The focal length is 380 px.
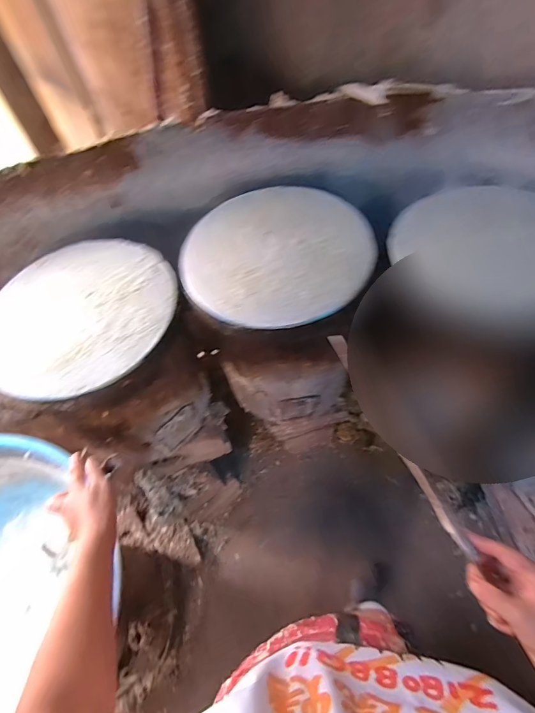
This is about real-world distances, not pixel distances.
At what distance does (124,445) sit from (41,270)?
42.3 centimetres

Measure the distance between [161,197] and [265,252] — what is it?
15.15 inches

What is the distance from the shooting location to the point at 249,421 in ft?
4.862

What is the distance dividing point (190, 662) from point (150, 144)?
4.746ft

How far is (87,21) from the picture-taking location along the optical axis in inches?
42.37

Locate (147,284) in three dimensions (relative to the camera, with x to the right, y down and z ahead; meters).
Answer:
(-0.234, -0.141, 0.735)

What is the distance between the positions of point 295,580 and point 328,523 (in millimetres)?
234

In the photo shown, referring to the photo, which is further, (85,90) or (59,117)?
(59,117)

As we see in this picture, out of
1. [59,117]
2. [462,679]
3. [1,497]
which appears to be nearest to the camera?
[462,679]

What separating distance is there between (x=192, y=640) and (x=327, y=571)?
47.1cm

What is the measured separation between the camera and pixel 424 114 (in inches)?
32.84

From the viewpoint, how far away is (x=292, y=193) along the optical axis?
2.693 feet

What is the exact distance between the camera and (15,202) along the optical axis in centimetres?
82.0

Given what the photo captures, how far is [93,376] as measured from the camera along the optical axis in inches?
25.13

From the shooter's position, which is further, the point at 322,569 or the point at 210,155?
the point at 322,569

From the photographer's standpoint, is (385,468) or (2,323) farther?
(385,468)

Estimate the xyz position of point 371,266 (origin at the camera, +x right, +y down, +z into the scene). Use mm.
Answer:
(198, -170, 713)

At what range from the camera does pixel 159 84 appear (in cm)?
88.9

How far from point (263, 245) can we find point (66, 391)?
1.479ft

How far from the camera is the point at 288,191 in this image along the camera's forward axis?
0.826 metres

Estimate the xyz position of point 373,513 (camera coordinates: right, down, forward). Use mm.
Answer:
(377, 561, 1340)

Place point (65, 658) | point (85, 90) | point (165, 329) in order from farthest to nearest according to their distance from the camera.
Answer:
point (85, 90), point (165, 329), point (65, 658)

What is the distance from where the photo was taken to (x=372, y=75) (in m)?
1.095
